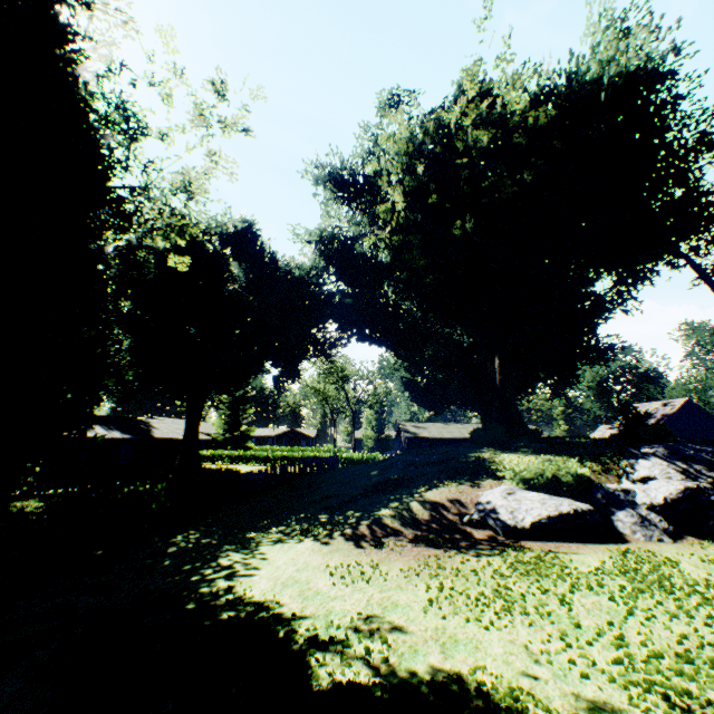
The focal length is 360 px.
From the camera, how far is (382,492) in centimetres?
1598

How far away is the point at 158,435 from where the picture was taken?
129ft

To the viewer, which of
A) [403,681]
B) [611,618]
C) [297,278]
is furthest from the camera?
[297,278]

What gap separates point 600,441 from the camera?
20.0 meters

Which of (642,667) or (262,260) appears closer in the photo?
(642,667)

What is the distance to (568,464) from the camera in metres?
13.9

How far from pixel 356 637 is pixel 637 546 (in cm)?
973

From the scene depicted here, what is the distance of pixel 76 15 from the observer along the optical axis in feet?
32.1

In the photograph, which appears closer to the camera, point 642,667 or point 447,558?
point 642,667

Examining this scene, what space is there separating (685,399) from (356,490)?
63032 millimetres

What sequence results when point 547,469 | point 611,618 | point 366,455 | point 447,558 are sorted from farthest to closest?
1. point 366,455
2. point 547,469
3. point 447,558
4. point 611,618

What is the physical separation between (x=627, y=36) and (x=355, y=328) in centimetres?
2578

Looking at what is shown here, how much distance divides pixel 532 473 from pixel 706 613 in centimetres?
713

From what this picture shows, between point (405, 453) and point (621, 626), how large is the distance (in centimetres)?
2038

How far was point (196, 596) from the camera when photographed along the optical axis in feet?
25.0

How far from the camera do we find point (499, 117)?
83.2 feet

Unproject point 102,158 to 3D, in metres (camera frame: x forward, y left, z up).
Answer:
(11.60, 8.28, 6.44)

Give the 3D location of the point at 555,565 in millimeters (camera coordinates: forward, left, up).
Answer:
(8812, -4888, -5136)

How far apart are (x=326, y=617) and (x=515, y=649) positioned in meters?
3.00

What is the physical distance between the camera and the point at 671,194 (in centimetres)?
2158

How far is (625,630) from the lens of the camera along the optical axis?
228 inches

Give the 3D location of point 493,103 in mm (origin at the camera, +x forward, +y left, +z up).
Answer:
(24625, -9427, 17507)

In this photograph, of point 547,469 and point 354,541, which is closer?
point 354,541
